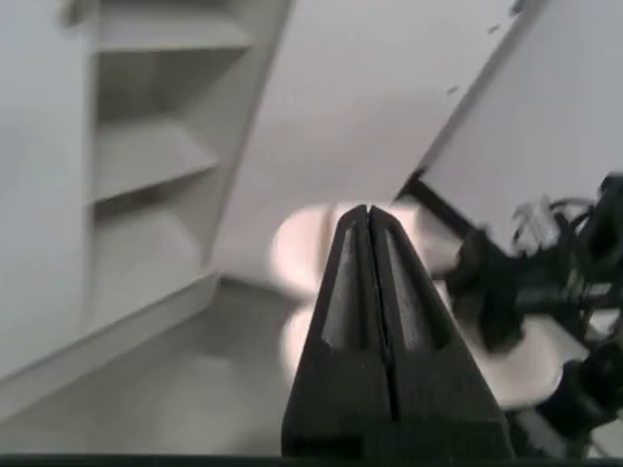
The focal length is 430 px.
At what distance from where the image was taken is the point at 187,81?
0.51 m

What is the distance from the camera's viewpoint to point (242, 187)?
525mm

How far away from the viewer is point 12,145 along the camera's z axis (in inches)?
11.77

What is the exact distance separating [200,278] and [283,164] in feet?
0.74

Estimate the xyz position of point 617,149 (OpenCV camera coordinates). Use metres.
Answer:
(0.610, -0.167, 0.810)

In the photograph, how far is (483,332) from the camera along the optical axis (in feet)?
1.19

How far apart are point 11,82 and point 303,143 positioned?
0.28 metres

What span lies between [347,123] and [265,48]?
12.1 cm

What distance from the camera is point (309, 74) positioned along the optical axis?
437 millimetres

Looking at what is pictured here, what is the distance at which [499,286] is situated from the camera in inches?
13.69

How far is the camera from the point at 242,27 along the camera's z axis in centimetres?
42.7

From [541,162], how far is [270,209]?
70.9 cm

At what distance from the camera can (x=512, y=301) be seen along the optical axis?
33.9 cm

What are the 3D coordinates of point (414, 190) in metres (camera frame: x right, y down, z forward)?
(0.282, -0.120, 1.146)

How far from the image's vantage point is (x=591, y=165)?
851 mm

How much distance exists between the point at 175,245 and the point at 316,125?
27.8cm

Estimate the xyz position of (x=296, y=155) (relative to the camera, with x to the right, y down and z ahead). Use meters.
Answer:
(-0.017, -0.093, 0.504)

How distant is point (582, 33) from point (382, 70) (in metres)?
0.67
